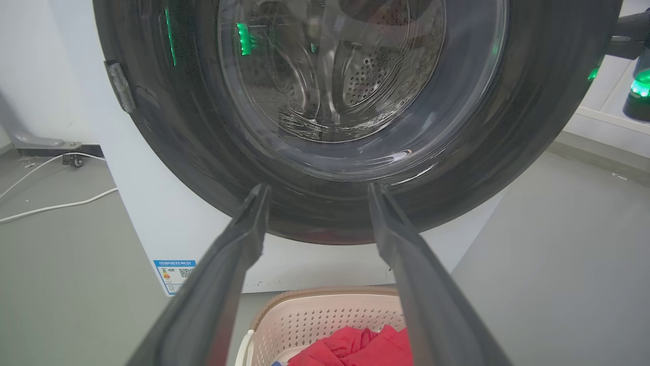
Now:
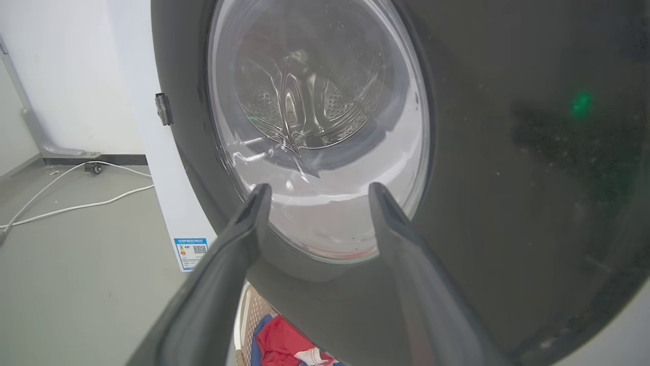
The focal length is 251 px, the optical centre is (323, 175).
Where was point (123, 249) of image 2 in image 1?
[99, 262]
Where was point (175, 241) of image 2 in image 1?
[156, 263]
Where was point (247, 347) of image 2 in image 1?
out of view
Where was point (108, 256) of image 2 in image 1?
[80, 272]
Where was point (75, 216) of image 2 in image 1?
[47, 219]
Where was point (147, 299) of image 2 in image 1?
[123, 331]
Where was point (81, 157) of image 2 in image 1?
[59, 148]
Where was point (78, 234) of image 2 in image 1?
[48, 242]
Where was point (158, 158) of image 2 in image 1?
[121, 156]
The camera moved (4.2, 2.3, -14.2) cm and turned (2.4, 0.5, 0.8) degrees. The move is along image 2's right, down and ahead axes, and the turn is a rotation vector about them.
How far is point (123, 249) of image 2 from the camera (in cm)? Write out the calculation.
Same point in image 1: (99, 262)
Lens distortion: too large to triangulate
Depth ≈ 68.4 cm
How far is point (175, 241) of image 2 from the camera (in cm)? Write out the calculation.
Same point in image 1: (156, 263)
Lens distortion: small
With the camera's turn undone = (156, 263) rotated by (-2.4, -0.5, -0.8) degrees = (151, 278)
Parallax in y = 278 - 241 = 37 px
Pixels from centre = 278 - 175 = 103 px
Depth = (focal length · move down - pixels from centre · move ahead) / parallax = (251 · 2.3 - 103 · (-14.2)) / 37 = (577.3 - (-1462.6)) / 37 = 2039.9 / 37 = 55.1 cm
